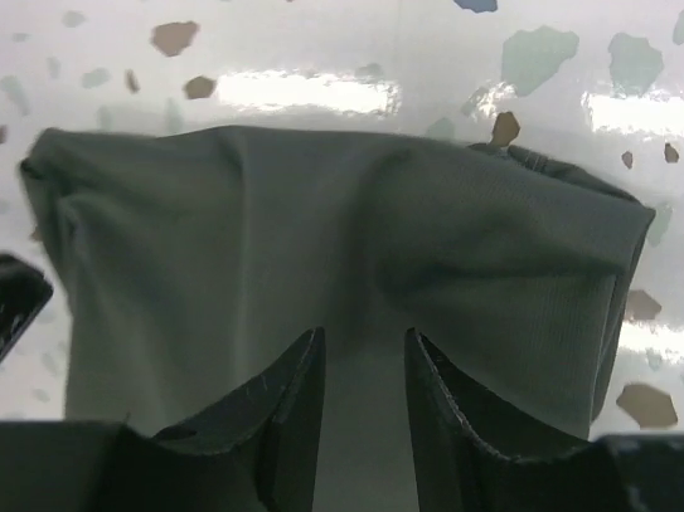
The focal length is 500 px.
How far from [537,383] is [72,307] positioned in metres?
0.186

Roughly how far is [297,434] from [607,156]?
0.417 feet

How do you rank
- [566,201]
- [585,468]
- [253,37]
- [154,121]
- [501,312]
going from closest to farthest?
[585,468] < [566,201] < [501,312] < [253,37] < [154,121]

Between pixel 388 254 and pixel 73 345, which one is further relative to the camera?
pixel 73 345

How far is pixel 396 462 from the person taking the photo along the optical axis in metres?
0.186

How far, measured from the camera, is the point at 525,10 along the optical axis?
0.493 feet

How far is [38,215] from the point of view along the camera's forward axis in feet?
0.681

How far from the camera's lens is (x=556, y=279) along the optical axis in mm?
143

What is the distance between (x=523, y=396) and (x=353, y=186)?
0.287ft

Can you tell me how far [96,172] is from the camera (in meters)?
0.192

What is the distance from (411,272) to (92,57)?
15.7 centimetres

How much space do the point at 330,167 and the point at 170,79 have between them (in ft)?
0.273

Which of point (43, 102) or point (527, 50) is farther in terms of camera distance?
point (43, 102)

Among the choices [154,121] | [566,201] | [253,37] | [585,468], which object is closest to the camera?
[585,468]

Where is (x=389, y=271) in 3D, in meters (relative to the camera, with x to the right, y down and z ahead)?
(0.016, 0.005, 0.162)

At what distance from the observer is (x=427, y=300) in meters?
0.162

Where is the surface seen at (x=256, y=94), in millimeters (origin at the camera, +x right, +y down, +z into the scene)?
(-31, -59, 187)

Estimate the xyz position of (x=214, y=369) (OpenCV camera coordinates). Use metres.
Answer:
(-0.049, 0.044, 0.191)

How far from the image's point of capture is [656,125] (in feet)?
0.476

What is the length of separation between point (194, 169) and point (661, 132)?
153 mm

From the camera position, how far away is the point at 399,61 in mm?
167

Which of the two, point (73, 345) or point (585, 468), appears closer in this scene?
point (585, 468)

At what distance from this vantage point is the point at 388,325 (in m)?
0.170
